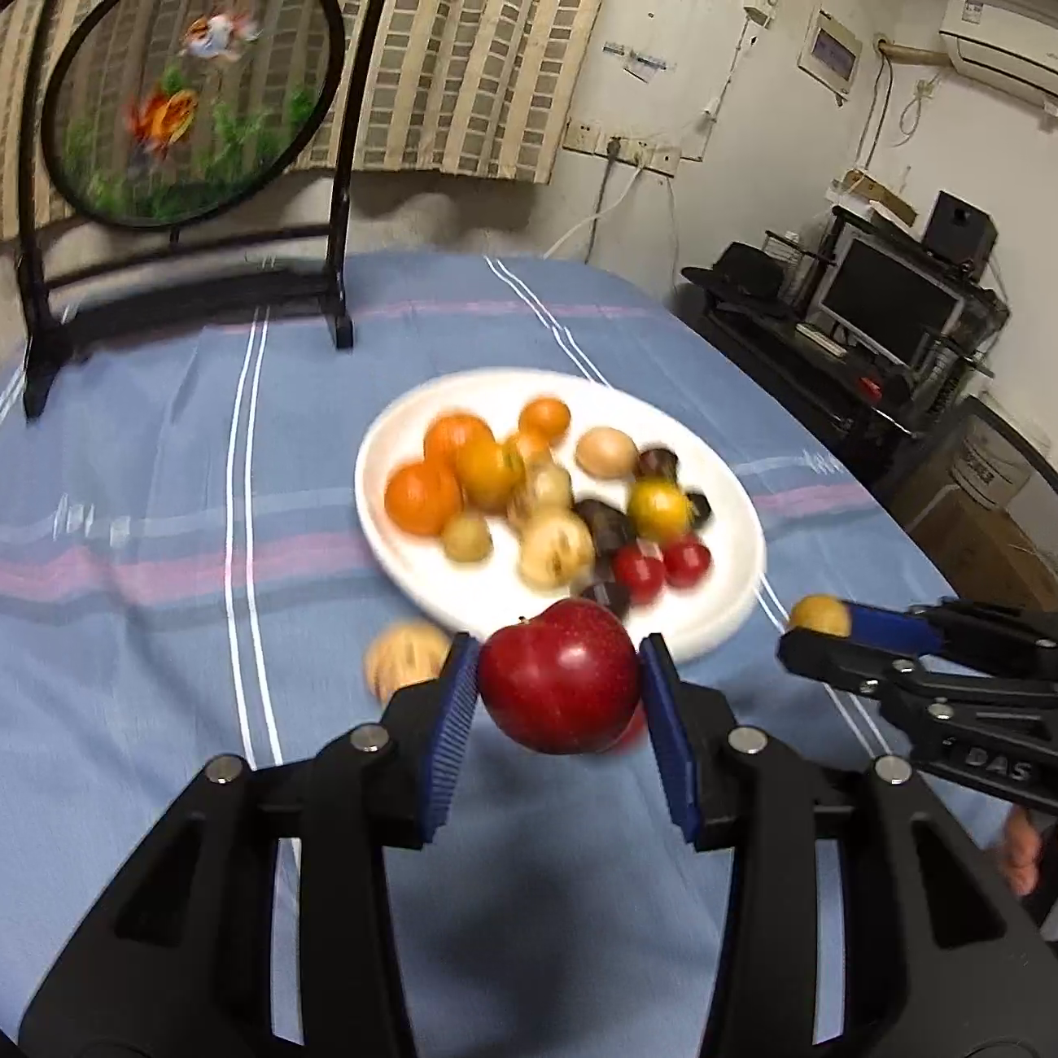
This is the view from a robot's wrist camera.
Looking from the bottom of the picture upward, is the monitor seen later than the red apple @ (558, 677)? yes
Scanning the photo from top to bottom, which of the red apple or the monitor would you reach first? the monitor
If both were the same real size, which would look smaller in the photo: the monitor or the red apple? the monitor
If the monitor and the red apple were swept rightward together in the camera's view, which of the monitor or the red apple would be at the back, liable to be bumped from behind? the red apple
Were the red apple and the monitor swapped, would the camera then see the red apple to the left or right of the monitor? right
